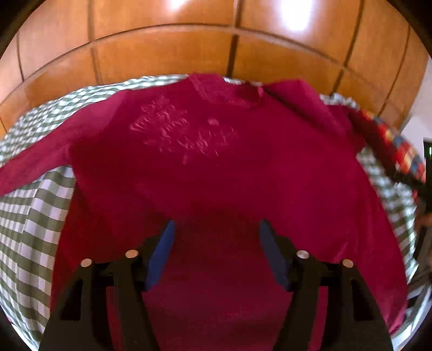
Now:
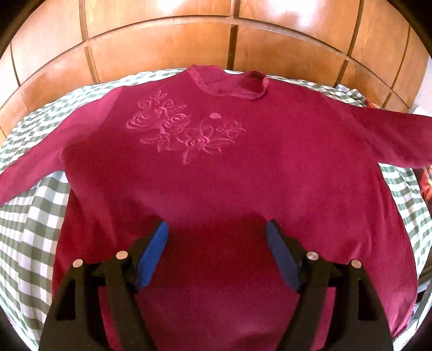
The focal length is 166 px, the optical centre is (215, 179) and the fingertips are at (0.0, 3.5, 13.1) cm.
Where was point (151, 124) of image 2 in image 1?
[154, 126]
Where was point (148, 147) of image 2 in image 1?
[151, 148]
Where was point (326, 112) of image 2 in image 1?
[319, 121]
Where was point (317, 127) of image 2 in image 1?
[309, 135]
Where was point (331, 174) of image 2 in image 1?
[321, 178]
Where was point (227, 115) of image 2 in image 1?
[225, 122]
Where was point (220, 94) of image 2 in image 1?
[219, 102]
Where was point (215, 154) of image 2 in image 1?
[213, 157]
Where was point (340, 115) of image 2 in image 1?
[332, 125]
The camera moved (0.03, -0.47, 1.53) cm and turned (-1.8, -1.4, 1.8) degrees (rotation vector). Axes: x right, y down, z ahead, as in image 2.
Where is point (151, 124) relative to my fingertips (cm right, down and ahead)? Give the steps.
Match in image 1: (154, 126)
Lens distortion: small
Corrected for the turn = (154, 126) rotated by (1.8, 1.4, -1.8) degrees = (156, 123)
Disparity in x = 156 − 151 = 5 px, too small to triangulate
Depth ≈ 16.5 cm
Right of the camera ≈ -6.9 cm
Down from the camera ≈ -6.1 cm
Offset = (right, down, depth) − fingertips = (-6.9, -6.1, 16.5) − (0.0, 3.5, 13.1) = (-6.9, -9.6, 3.4) cm
If I closed now, would that point be between the fingertips? no
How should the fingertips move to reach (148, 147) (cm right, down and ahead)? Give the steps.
Match in image 1: (151, 148)
Lens distortion: small
Corrected for the turn = (151, 148) rotated by (1.8, 1.4, -1.8) degrees = (154, 145)
Disparity in x = 154 − 148 = 6 px, too small to triangulate
Depth ≈ 14.9 cm
Right of the camera ≈ -6.4 cm
Down from the camera ≈ -3.1 cm
Offset = (right, down, depth) − fingertips = (-6.4, -3.1, 14.9) − (0.0, 3.5, 13.1) = (-6.4, -6.6, 1.8) cm
If I closed now, would that point be between the fingertips? no
